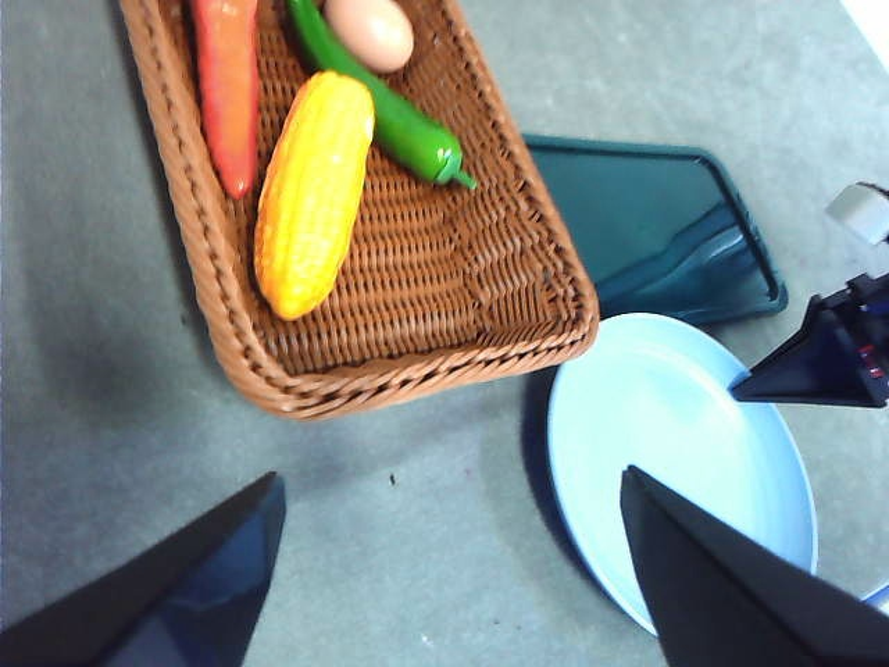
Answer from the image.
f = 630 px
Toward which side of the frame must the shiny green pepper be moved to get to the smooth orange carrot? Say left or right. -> Left.
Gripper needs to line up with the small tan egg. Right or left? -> Left.
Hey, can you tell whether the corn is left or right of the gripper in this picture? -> Left.
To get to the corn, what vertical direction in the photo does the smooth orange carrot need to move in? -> Down.
